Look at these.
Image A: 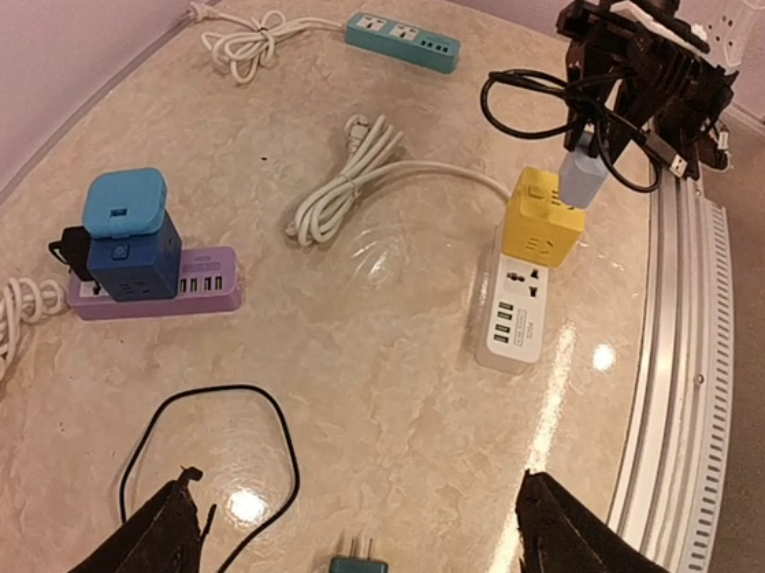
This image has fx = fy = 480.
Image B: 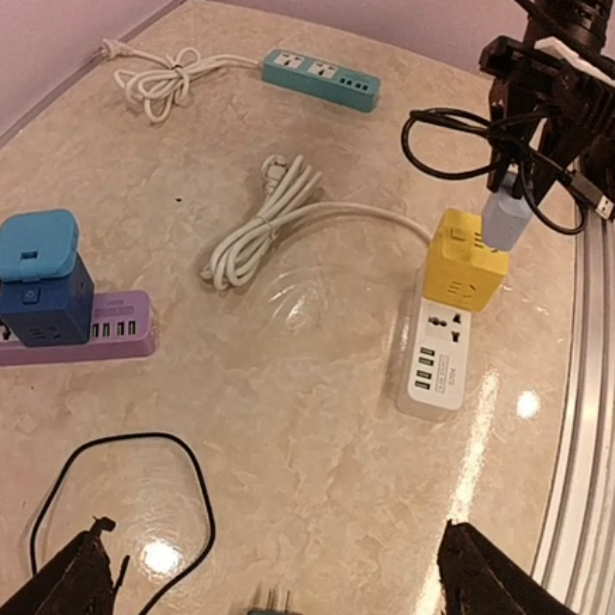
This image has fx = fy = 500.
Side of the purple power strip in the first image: left.
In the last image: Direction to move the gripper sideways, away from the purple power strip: right.
